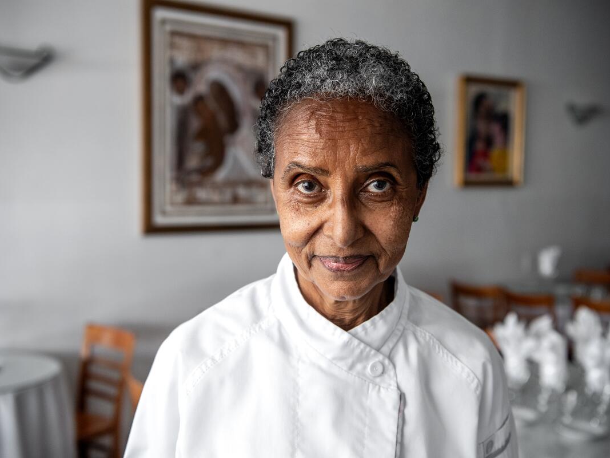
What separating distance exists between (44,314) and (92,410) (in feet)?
2.27

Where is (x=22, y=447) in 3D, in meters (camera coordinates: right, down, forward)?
(-1.24, 0.96, 2.36)

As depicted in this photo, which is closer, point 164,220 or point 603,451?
point 603,451

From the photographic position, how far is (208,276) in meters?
3.54

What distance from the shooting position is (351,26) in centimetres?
388

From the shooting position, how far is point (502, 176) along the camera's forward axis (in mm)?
4690

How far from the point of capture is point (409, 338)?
0.91 meters

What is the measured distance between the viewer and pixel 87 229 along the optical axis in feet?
10.5

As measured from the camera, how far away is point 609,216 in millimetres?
5402

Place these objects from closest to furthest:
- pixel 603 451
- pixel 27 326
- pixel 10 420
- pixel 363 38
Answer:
pixel 603 451 → pixel 10 420 → pixel 27 326 → pixel 363 38

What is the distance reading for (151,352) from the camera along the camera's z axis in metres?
3.44

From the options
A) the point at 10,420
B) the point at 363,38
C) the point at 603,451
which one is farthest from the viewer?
the point at 363,38

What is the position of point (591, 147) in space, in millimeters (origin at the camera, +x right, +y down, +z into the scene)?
(2859, -811, 5240)

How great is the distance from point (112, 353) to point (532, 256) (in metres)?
3.69

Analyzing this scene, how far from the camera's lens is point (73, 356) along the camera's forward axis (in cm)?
321

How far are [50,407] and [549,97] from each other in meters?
4.72

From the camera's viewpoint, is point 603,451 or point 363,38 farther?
point 363,38

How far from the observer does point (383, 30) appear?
4.01m

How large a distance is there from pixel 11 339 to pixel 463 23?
4020mm

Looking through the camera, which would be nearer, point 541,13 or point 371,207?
point 371,207

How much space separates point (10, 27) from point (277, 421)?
118 inches

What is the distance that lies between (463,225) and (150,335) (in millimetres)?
2666

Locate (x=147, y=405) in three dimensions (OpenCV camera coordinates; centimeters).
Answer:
(-25, 28, 85)
